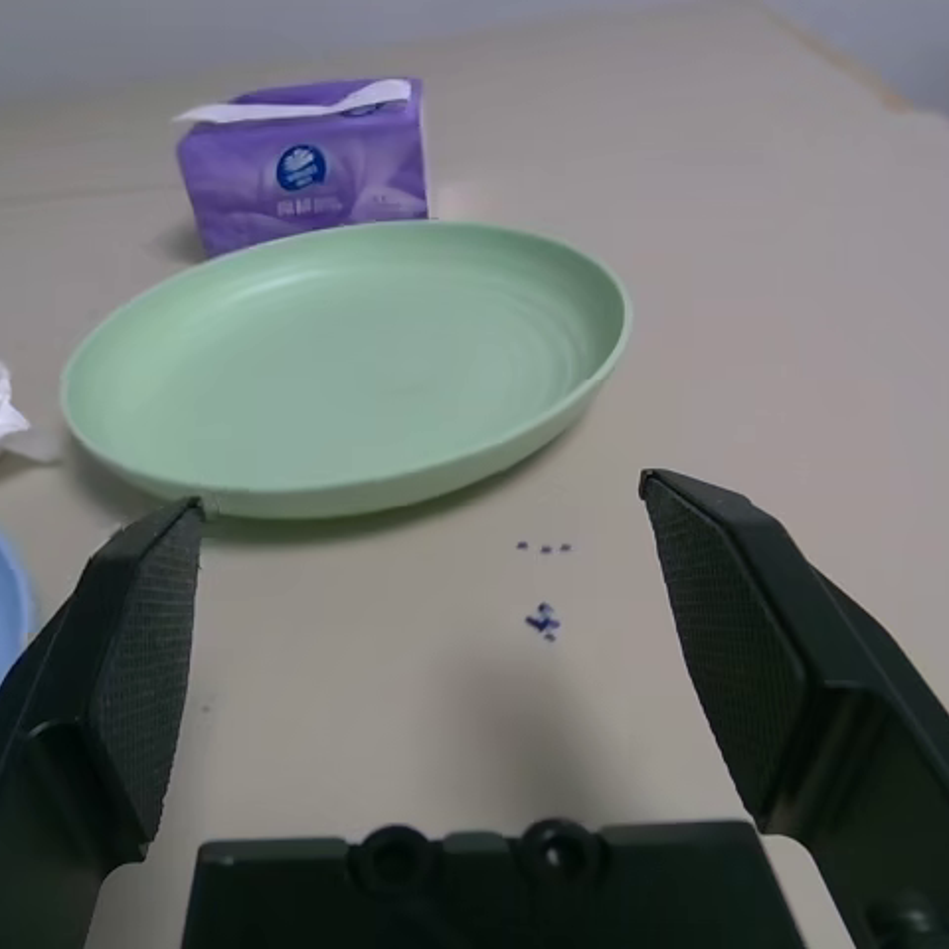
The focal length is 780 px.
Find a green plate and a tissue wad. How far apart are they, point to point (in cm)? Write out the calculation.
Green plate: at (346, 370), depth ≈ 28.8 cm
Tissue wad: at (285, 176), depth ≈ 38.5 cm
Gap across the image ≈ 11.4 cm
Depth gap = 38.5 − 28.8 = 9.7 cm
Straight-line distance = √(gap across the image² + depth gap²) = √(11.4² + 9.7²) = 15.0 cm
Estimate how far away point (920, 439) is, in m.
0.215
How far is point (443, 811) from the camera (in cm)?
15.4
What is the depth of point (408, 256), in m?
0.345
